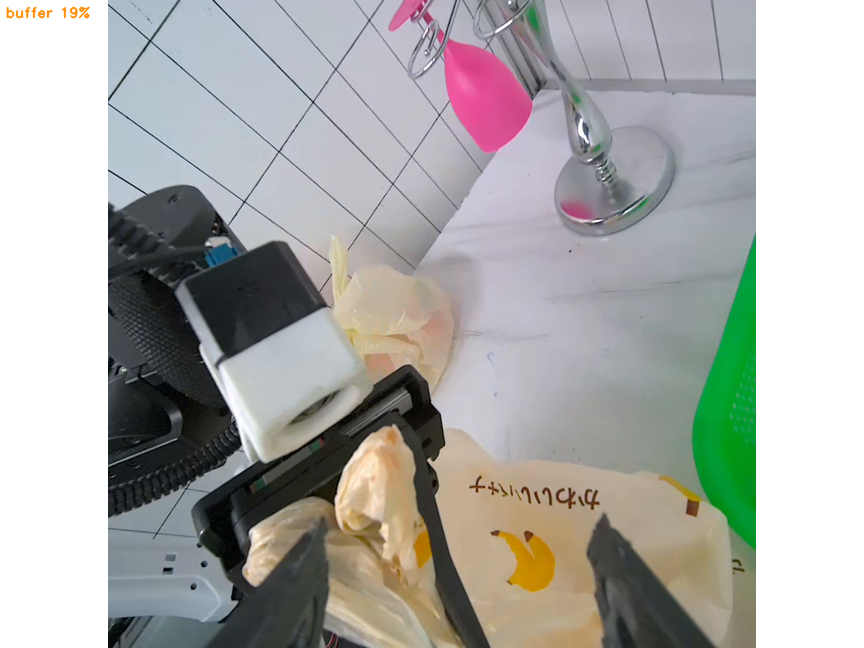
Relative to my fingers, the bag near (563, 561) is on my right.
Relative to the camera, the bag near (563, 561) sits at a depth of 20.5 centimeters.
